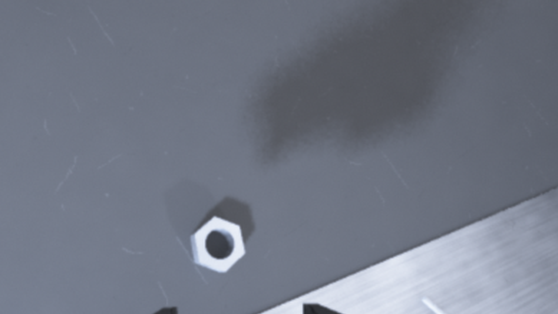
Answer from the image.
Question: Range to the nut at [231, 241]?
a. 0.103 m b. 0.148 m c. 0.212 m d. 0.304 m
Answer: c. 0.212 m

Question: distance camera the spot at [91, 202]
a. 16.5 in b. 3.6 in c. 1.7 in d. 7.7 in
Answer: d. 7.7 in

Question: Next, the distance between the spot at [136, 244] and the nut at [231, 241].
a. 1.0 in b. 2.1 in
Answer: b. 2.1 in

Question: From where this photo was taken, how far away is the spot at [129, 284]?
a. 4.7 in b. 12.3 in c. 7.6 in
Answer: c. 7.6 in

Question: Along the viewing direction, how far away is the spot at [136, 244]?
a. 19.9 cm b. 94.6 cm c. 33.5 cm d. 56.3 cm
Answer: a. 19.9 cm

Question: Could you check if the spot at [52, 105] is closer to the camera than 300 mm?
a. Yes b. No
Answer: a. Yes

